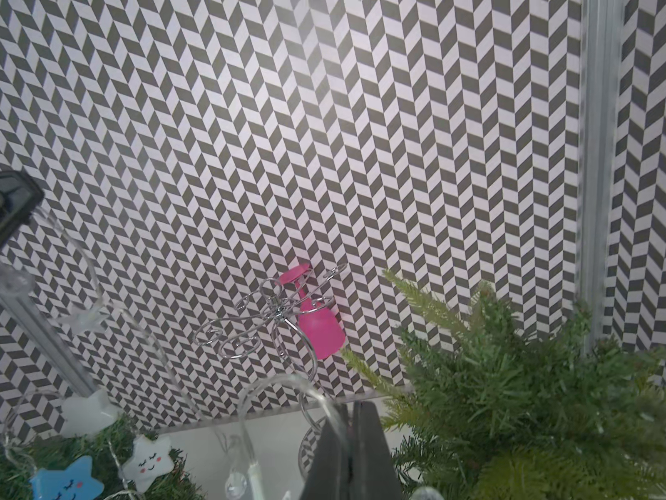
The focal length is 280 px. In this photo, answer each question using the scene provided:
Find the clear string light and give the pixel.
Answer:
(296, 380)

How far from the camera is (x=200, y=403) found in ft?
2.29

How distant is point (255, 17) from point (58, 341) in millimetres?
802

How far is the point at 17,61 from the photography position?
0.43 metres

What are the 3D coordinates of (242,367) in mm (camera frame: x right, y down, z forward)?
(-214, 258, 645)

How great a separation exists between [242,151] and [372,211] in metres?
0.24

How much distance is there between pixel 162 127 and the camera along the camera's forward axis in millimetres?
461

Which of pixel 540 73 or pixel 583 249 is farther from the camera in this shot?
pixel 583 249

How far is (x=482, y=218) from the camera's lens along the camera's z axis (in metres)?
0.49

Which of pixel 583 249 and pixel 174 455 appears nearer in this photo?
pixel 174 455

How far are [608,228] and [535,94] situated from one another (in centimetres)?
24.6

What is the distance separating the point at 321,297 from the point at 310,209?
0.17 m

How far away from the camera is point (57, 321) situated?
0.63 meters

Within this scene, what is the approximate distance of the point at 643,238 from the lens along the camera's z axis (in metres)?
0.43

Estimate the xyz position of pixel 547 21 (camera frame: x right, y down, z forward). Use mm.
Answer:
(285, -285, 391)

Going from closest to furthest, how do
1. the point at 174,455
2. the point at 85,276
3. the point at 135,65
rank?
the point at 174,455 → the point at 135,65 → the point at 85,276

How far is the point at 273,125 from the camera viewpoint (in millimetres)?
454

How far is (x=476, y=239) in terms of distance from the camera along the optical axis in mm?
502
